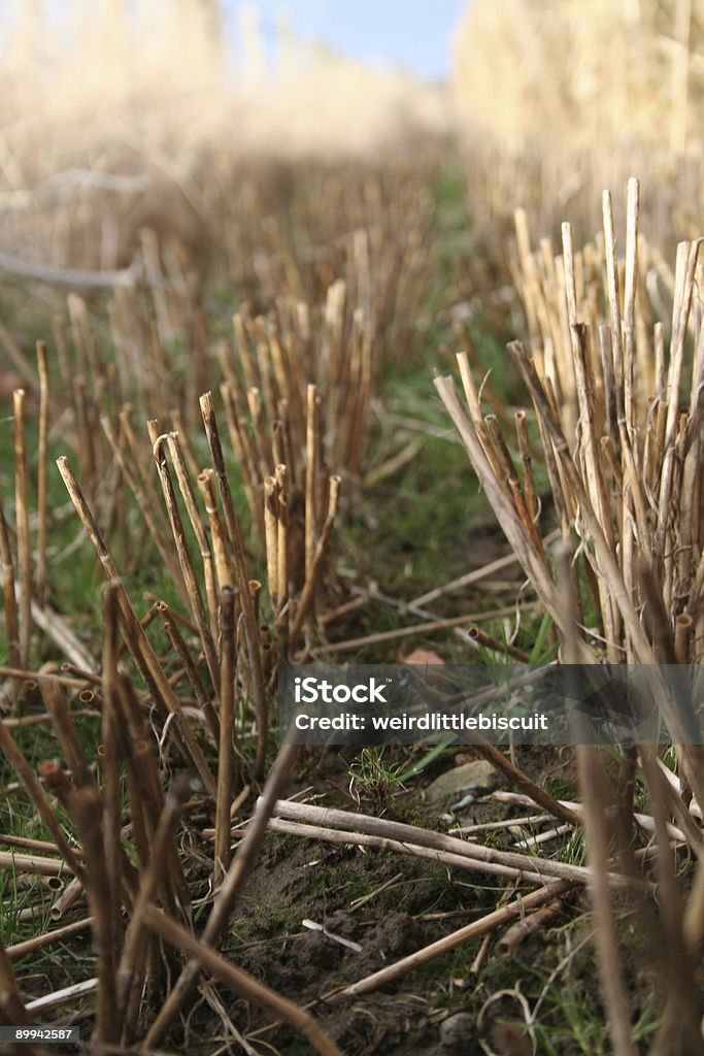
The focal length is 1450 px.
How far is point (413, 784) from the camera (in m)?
0.658
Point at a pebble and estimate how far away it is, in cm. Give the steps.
Location: (464, 782)
Endpoints: (426, 794), (497, 771)
Apparent size = sqrt((497 - 426)**2 + (794 - 771)**2) = 75 px
Actual size ~ 3.4 cm
Distance = focal length * actual size / apparent size = 1450 * 3.4 / 75 = 65.7 cm
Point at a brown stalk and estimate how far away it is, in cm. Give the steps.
Location: (242, 582)
Endpoints: (210, 395), (261, 772)
Apparent size = sqrt((261 - 210)**2 + (772 - 395)**2) = 380 px
Actual size ~ 16.1 cm
Distance = focal length * actual size / apparent size = 1450 * 16.1 / 380 = 61.4 cm
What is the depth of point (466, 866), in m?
0.575
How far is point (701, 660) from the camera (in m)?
0.604
